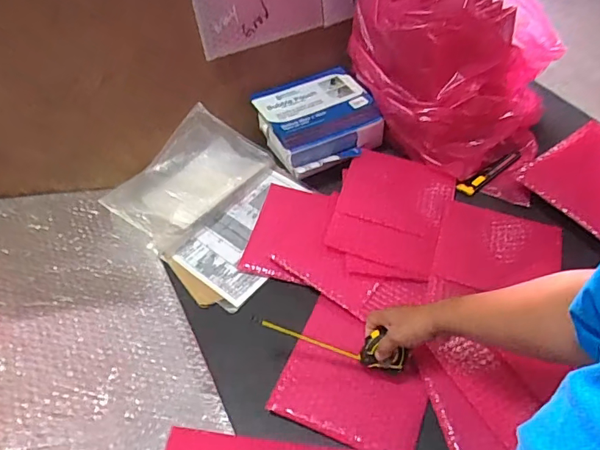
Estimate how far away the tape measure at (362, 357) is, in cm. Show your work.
Edges: (275, 330), (405, 348)
Real size across the line of sight ≈ 17.9 cm
Size in the image = √((405 - 275)² + (348 - 330)²) = 131 px
Focal length ≈ 490 px
Distance = focal length × real size / size in the image = 490 × 17.9 / 131 = 67.0 cm
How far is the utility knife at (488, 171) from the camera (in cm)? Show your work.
Edges: (457, 190), (520, 153)
Real size across the line of sight ≈ 14.4 cm
Size in the image = √((520 - 457)² + (190 - 153)²) = 73 px
Distance = focal length × real size / size in the image = 490 × 14.4 / 73 = 96.7 cm
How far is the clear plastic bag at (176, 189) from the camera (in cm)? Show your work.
Edges: (148, 246), (253, 142)
Real size across the line of sight ≈ 27.8 cm
Size in the image = √((253 - 148)² + (246 - 142)²) = 148 px
Distance = focal length × real size / size in the image = 490 × 27.8 / 148 = 92.0 cm
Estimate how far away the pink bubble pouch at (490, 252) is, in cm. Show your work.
Edges: (438, 237), (560, 268)
Real size across the line of sight ≈ 21.6 cm
Size in the image = √((560 - 438)² + (268 - 237)²) = 126 px
Distance = focal length × real size / size in the image = 490 × 21.6 / 126 = 84.0 cm
